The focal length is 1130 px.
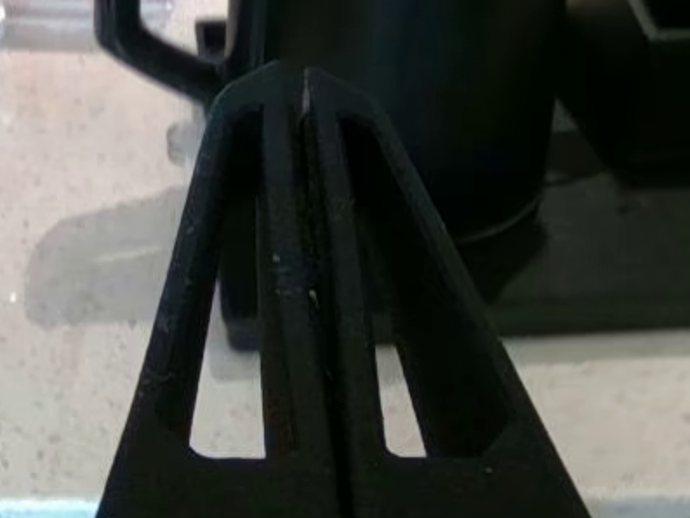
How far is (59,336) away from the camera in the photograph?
1.346 feet

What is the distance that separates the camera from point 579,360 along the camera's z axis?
16.29 inches

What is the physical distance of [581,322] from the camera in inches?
16.57

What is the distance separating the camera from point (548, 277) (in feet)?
1.455

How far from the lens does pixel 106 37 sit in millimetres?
419

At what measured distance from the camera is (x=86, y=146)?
1.675ft

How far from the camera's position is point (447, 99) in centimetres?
41.8

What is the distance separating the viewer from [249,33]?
1.421 ft

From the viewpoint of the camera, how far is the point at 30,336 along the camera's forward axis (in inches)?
16.12
